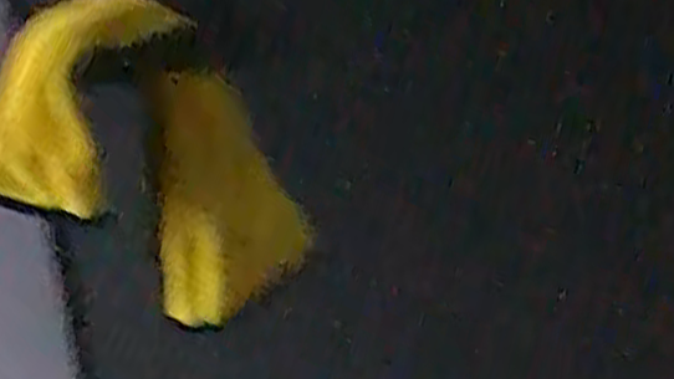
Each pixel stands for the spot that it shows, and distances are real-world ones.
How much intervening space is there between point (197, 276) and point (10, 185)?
0.420ft

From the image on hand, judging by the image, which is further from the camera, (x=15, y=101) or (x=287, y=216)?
(x=15, y=101)

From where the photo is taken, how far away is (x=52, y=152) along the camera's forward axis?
1.946ft

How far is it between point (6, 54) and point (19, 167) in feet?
0.227

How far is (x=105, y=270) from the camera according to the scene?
2.098 ft

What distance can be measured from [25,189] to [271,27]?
0.249 m

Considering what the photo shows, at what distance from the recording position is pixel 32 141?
1.956ft

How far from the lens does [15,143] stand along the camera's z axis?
603mm

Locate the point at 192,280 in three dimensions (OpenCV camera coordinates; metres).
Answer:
(-0.094, 0.059, 0.632)

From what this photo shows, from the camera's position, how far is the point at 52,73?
0.580 m

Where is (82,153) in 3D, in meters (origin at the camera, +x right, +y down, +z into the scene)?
(-0.152, -0.022, 0.588)

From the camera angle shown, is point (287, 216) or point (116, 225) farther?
point (116, 225)

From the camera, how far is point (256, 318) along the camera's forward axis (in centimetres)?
61.7

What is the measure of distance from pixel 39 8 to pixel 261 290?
0.214 meters

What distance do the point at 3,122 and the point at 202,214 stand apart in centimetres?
13.5

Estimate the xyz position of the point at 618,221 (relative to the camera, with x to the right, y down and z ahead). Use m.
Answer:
(0.074, 0.009, 0.253)

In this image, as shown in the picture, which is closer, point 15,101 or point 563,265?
point 563,265

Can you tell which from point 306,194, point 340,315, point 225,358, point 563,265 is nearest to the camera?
point 563,265

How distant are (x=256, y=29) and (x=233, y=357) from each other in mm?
272

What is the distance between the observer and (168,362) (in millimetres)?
677

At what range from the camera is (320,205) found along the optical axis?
1.682 ft

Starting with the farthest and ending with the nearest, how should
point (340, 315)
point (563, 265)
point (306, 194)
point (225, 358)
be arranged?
point (225, 358) → point (340, 315) → point (306, 194) → point (563, 265)

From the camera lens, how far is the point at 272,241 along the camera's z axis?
567mm
